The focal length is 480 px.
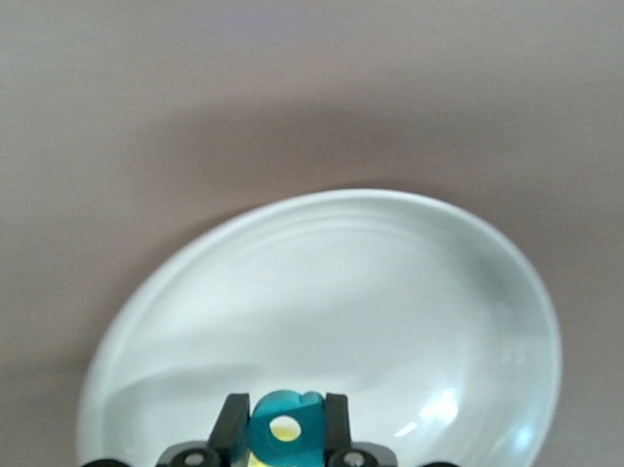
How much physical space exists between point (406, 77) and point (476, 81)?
3.1 centimetres

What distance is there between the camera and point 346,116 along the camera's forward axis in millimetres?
192

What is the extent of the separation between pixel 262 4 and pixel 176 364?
14.2cm

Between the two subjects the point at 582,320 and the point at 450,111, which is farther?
the point at 582,320

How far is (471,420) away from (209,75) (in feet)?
0.651

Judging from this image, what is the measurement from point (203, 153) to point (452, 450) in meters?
0.187

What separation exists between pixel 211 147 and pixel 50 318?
9.2 centimetres

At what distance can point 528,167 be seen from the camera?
0.213 metres

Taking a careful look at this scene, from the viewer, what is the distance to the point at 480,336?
0.222m

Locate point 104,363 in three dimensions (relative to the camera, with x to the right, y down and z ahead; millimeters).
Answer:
(-77, 48, 178)

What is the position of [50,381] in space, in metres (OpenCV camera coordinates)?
(-0.107, 0.061, 0.195)

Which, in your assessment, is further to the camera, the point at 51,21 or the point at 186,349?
the point at 186,349

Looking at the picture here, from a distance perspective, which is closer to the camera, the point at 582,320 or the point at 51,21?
the point at 51,21

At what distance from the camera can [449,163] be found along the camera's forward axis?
0.673ft

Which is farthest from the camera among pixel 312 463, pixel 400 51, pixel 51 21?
pixel 400 51

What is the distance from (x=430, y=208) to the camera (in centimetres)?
18.6

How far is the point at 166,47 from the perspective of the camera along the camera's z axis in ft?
0.568

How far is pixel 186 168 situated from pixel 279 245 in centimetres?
4.6

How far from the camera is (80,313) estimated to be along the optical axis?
191 millimetres

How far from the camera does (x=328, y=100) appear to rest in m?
0.189

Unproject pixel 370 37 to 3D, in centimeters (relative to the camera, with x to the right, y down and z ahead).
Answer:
(2.2, -7.5, 18.6)

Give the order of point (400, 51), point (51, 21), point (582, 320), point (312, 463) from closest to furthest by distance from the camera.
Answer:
point (312, 463)
point (51, 21)
point (400, 51)
point (582, 320)

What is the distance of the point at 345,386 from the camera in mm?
218
